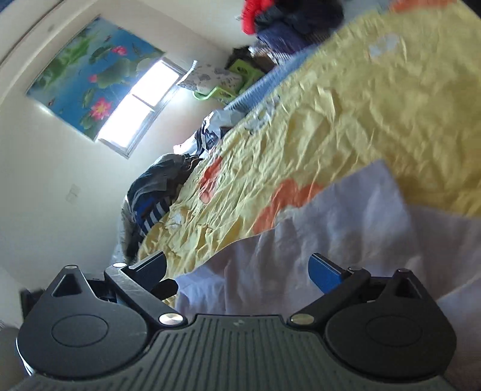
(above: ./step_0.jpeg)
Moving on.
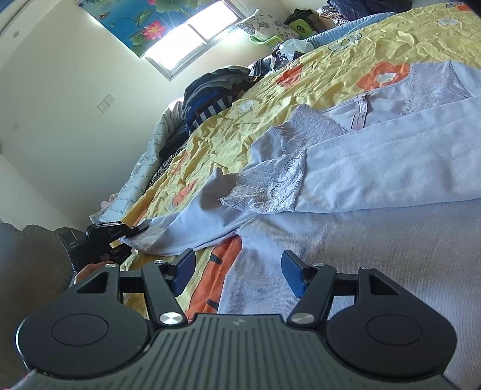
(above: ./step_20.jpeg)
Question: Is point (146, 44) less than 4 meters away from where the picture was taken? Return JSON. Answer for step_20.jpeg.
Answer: {"answer": true}

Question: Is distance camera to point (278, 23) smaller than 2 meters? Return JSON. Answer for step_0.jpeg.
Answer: {"answer": true}

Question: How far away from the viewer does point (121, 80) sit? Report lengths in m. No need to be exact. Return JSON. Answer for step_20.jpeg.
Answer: {"answer_m": 1.7}

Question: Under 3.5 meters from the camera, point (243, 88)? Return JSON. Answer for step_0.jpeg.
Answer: {"answer": true}

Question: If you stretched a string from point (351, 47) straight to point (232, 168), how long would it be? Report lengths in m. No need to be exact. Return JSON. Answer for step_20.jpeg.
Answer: {"answer_m": 0.4}

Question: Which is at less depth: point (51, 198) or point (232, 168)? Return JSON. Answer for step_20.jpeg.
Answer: {"answer": "point (232, 168)"}

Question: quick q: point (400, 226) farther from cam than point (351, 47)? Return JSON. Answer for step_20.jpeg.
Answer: {"answer": false}

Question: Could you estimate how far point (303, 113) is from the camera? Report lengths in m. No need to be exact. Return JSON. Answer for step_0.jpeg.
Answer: {"answer_m": 0.3}

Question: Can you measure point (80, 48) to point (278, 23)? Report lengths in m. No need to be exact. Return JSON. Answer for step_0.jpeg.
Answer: {"answer_m": 2.1}

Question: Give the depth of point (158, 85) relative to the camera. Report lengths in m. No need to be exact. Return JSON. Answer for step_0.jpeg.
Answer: {"answer_m": 2.0}

